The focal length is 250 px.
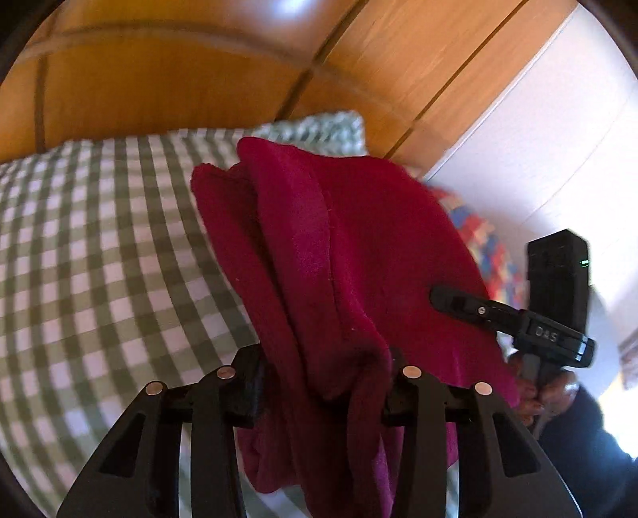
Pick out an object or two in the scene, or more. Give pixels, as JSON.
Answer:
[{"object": "folded red garment", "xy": [338, 258]}, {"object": "checked bedcover", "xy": [99, 258]}]

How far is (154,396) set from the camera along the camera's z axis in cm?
5.9

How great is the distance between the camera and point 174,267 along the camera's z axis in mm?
152

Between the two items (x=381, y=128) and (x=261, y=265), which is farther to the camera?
(x=381, y=128)

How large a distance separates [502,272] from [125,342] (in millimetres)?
603

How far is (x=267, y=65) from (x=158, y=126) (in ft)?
0.54

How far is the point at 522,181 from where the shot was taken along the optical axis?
719 mm

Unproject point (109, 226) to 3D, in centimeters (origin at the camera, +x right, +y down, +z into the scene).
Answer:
(-15.3, -2.8, 13.1)

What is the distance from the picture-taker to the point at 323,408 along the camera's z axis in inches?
3.29

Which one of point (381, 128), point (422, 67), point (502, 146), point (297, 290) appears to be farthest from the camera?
point (502, 146)

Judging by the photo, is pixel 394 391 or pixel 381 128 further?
pixel 381 128

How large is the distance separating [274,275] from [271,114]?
336 mm

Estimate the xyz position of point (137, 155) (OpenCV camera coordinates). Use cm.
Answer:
(-17.9, -10.9, 17.7)

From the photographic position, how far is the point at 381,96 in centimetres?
40.4

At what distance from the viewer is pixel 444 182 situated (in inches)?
35.85

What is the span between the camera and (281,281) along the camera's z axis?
0.337 feet

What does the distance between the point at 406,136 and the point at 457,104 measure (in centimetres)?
23.6

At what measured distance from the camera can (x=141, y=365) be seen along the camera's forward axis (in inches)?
4.12
